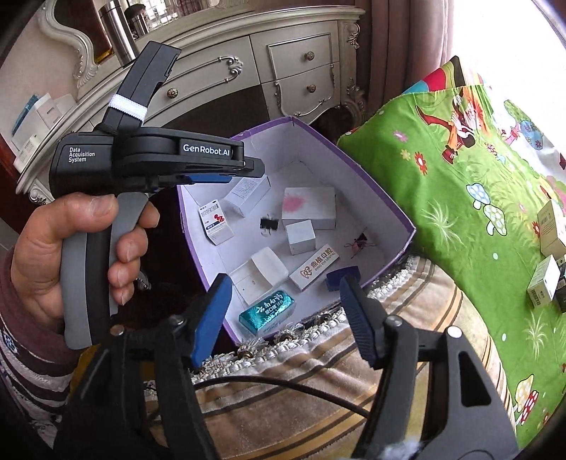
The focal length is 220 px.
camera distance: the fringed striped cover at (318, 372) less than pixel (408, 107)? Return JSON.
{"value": true}
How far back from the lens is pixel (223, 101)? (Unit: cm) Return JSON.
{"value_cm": 50}
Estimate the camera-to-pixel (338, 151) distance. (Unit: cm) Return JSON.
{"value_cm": 31}
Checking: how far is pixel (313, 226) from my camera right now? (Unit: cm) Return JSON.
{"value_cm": 36}
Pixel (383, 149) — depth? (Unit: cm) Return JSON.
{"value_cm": 28}
